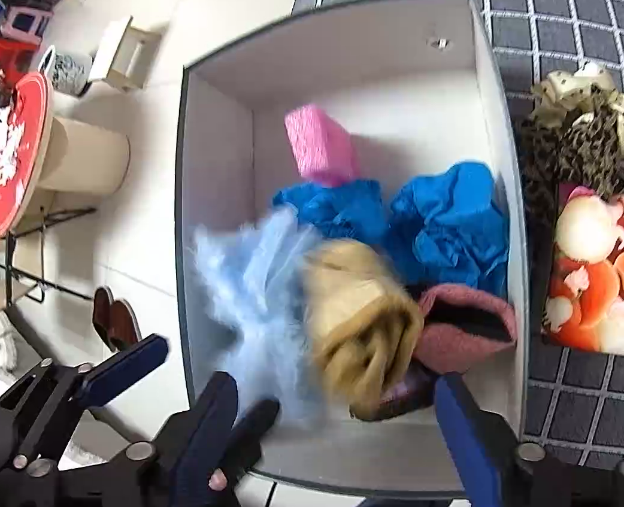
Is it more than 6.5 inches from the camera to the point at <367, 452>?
Yep.
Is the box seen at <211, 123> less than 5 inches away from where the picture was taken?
Nope.
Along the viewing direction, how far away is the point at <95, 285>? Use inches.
It's about 53.2 inches away.
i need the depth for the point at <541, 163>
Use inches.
Its depth is about 6.9 inches.
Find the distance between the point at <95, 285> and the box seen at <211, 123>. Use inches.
Straight line: 54.7 inches.
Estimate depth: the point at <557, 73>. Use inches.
Approximately 7.1 inches.
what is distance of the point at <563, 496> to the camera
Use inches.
It's 1.9 inches away.
